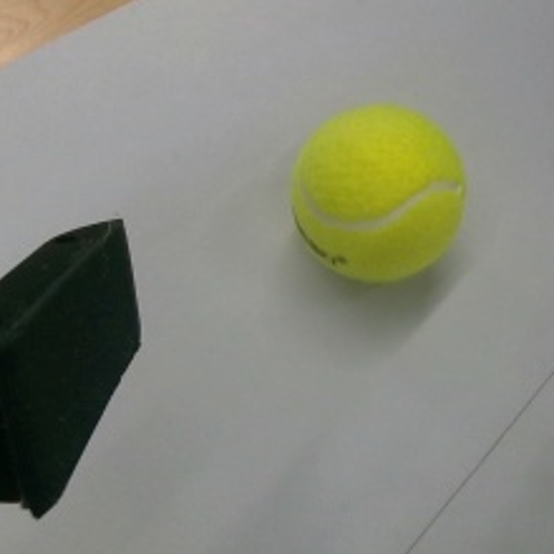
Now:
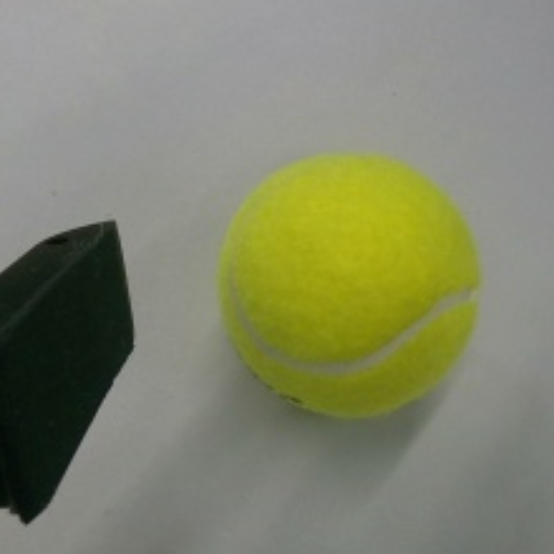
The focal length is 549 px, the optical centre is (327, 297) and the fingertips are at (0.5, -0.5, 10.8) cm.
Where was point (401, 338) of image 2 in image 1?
[409, 203]
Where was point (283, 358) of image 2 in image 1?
[333, 221]
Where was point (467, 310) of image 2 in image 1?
[455, 197]
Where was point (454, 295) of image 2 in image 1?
[444, 183]
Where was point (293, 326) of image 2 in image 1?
[340, 196]
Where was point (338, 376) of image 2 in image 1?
[370, 229]
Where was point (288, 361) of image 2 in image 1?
[336, 222]
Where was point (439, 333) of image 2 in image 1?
[434, 205]
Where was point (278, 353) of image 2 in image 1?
[330, 218]
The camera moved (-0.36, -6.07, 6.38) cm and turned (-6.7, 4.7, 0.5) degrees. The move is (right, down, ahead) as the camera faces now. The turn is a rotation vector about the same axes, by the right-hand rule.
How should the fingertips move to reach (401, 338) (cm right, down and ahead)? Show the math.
Same point in image 1: (409, 203)
Lens distortion: small
Corrected for the turn = (409, 203) rotated by (6.7, -4.7, -0.5) degrees = (364, 136)
Parallax in y = 136 - 338 = -202 px
Pixels from centre = 136 - 297 = -161 px
Depth = (focal length × move down - pixels from centre × move ahead) / parallax = (549 × (-6.07) - (-161) × 6.38) / (-202) = (-3332.43 - (-1027.18)) / (-202) = -2305.25 / (-202) = 11.4 cm
Right of the camera = (x - centre x) × depth / focal length = (401 - 327) × 11.4 / 549 = 1.5 cm
Down from the camera = (y - centre y) × depth / focal length = (338 - 297) × 11.4 / 549 = 0.9 cm
Offset = (right, down, depth) - fingertips = (1.5, 0.9, 11.4) - (0.5, -0.5, 10.8) = (1.0, 1.4, 0.6) cm
If I closed now, would that point be between the fingertips? maybe
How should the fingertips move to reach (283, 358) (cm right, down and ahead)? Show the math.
Same point in image 1: (333, 221)
Lens distortion: small
Corrected for the turn = (333, 221) rotated by (6.7, -4.7, -0.5) degrees = (286, 154)
Parallax in y = 154 - 358 = -204 px
Pixels from centre = 154 - 297 = -143 px
Depth = (focal length × move down - pixels from centre × move ahead) / parallax = (549 × (-6.07) - (-143) × 6.38) / (-204) = (-3332.43 - (-912.34)) / (-204) = -2420.09 / (-204) = 11.9 cm
Right of the camera = (x - centre x) × depth / focal length = (283 - 327) × 11.9 / 549 = -1.0 cm
Down from the camera = (y - centre y) × depth / focal length = (358 - 297) × 11.9 / 549 = 1.3 cm
Offset = (right, down, depth) - fingertips = (-1.0, 1.3, 11.9) - (0.5, -0.5, 10.8) = (-1.5, 1.8, 1.1) cm
If I closed now, would that point be between the fingertips? no
